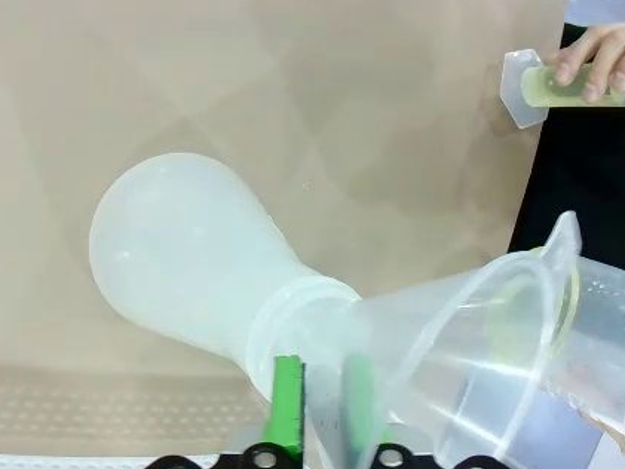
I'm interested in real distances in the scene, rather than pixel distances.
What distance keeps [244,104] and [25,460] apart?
0.26m

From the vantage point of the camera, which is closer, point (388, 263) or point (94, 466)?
point (94, 466)

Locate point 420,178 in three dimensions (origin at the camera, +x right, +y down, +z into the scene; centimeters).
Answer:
(8.3, -4.3, 40.3)

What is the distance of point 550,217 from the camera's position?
1.607 feet

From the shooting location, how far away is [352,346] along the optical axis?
13.3 cm

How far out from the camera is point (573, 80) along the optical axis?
1.198ft

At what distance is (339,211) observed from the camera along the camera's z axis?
14.60 inches

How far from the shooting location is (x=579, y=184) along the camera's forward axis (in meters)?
0.47

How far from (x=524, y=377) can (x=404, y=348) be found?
65 millimetres

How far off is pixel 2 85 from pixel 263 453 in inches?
9.56

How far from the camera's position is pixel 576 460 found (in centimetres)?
273.2

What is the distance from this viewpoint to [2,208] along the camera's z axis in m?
0.26

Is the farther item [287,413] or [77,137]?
[77,137]

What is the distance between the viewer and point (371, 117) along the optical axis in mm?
368

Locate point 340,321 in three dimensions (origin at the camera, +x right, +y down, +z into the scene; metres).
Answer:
(0.008, 0.024, 0.149)

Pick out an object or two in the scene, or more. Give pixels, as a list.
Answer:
- empty clear beaker [622,348]
- clear funnel [459,342]
- translucent conical flask [186,258]

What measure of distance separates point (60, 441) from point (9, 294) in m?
0.10
